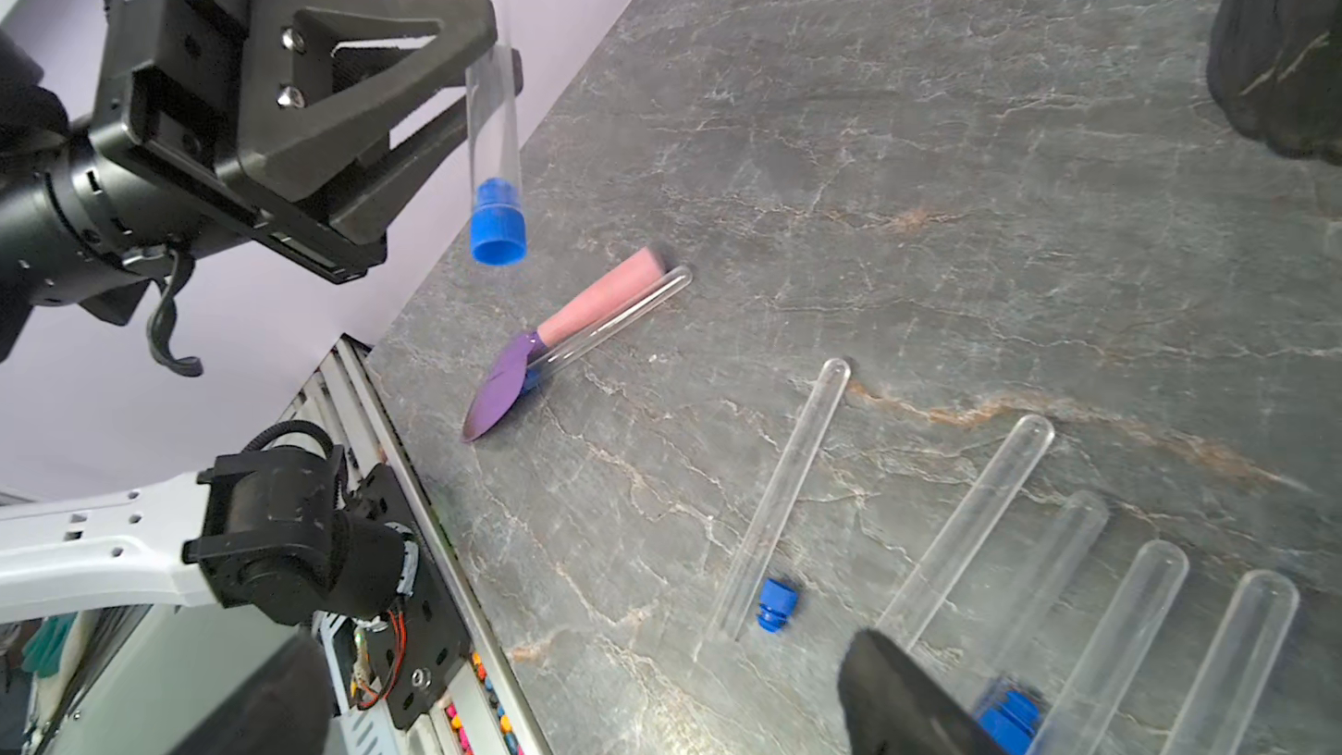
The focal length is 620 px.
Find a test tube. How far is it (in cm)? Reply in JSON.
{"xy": [918, 600], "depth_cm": 27.1}
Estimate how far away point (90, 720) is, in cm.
65.8
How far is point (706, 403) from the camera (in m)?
0.380
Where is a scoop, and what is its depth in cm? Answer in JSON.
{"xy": [634, 276], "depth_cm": 43.9}
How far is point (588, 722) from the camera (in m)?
0.334
